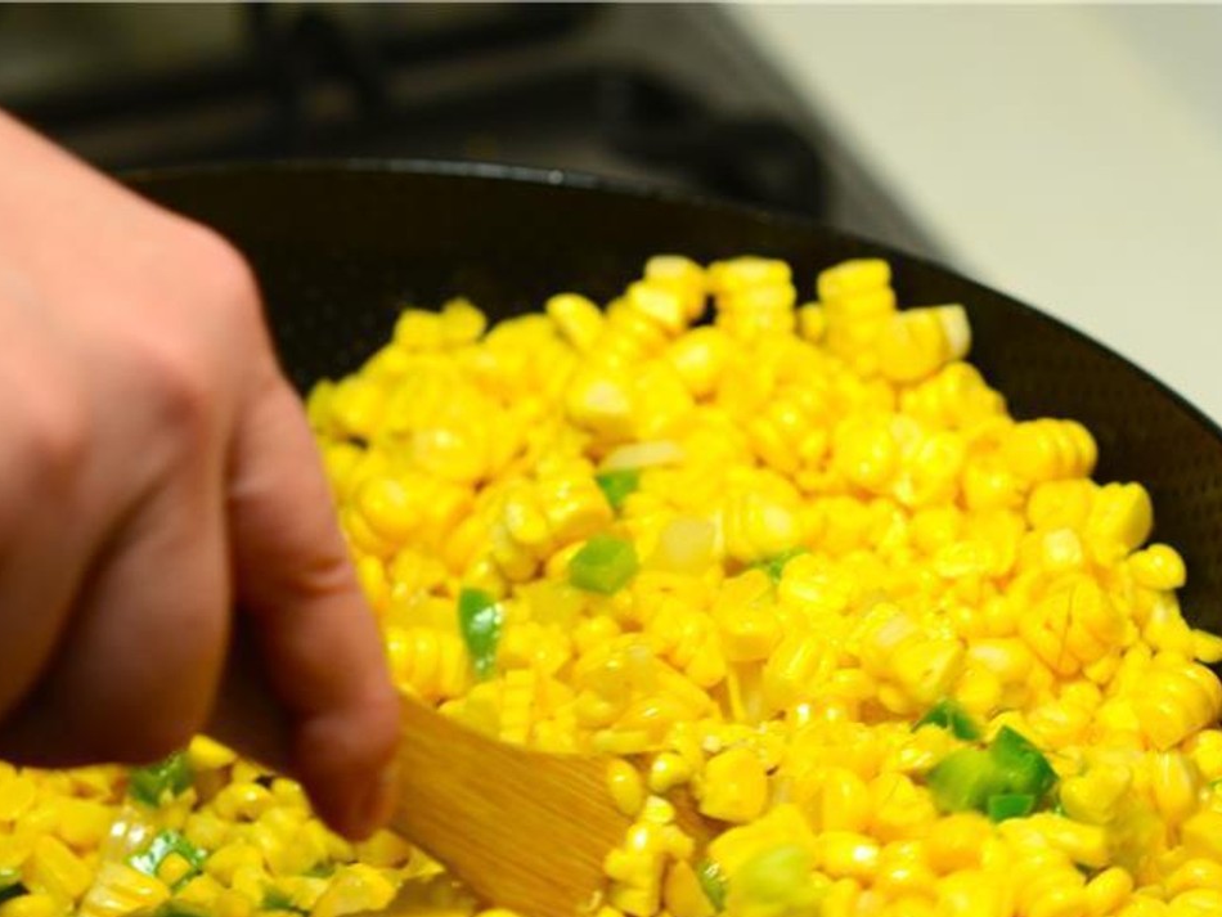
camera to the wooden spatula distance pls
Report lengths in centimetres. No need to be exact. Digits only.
68
